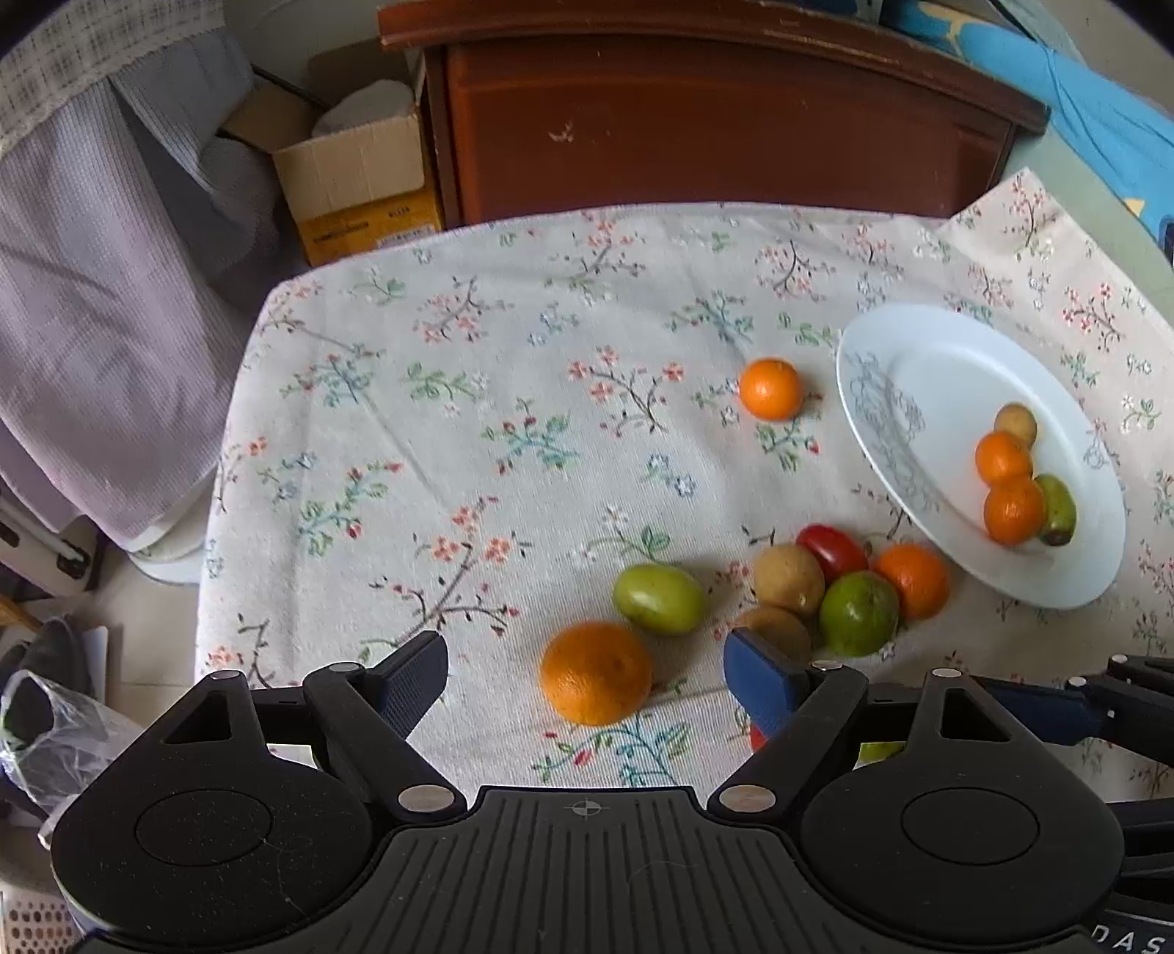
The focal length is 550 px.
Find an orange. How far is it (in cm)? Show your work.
Position in the image: (593, 671)
Endpoints: (595, 621), (595, 725)
Span in the image = 725 - 621 = 104 px
Actual span ~ 3.2 cm
Depth = focal length * actual span / span in the image = 550 * 3.2 / 104 = 16.9 cm
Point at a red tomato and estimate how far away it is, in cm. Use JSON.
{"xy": [837, 555], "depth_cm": 18.9}
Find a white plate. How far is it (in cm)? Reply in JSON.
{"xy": [923, 376], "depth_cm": 26.0}
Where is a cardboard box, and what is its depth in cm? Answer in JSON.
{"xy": [360, 190], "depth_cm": 36.8}
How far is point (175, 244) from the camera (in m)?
0.285
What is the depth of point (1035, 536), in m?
0.203
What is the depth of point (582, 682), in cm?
15.4
